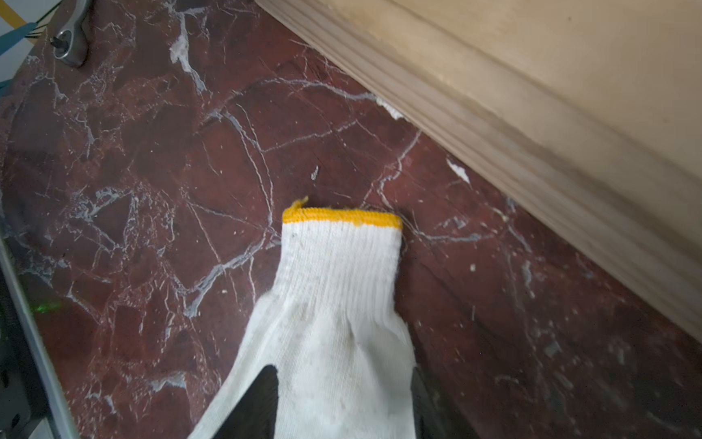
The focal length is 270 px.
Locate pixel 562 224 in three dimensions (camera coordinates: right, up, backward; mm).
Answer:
(90, -2, -120)

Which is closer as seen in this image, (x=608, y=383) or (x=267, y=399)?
(x=267, y=399)

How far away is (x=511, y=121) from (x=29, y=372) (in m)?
0.36

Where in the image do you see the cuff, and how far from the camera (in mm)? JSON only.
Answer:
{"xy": [342, 217], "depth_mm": 151}

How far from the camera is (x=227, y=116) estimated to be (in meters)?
0.20

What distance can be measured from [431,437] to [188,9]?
329 millimetres

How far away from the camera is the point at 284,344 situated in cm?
14.7

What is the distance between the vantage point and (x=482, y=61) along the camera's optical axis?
101 mm

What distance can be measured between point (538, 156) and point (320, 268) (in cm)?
10.9

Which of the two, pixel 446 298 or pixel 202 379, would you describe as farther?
pixel 202 379

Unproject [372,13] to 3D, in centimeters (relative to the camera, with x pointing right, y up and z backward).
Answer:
(0.9, 8.3, -11.9)

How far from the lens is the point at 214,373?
0.555 feet

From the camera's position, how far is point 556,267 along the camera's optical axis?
0.13 meters

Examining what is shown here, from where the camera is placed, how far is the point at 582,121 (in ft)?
0.29

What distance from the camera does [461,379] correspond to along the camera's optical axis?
0.427 feet

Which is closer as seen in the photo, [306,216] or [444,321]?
[444,321]

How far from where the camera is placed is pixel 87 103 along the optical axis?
0.859ft

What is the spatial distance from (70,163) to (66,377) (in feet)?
0.58
